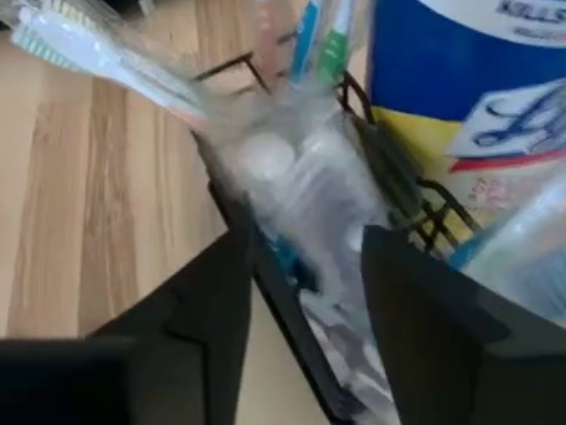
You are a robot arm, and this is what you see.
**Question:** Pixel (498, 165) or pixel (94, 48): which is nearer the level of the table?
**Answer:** Pixel (498, 165)

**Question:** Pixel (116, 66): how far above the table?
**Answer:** 14.9cm

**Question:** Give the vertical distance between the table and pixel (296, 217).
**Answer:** 9.1cm

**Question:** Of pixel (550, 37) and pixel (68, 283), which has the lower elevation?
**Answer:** Pixel (68, 283)

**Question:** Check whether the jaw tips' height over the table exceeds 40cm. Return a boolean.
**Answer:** False

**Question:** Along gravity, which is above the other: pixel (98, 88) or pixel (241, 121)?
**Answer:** Pixel (241, 121)

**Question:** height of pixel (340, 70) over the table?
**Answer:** 11.0cm

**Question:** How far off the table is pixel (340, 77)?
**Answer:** 10.6cm

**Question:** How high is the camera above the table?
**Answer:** 26.7cm

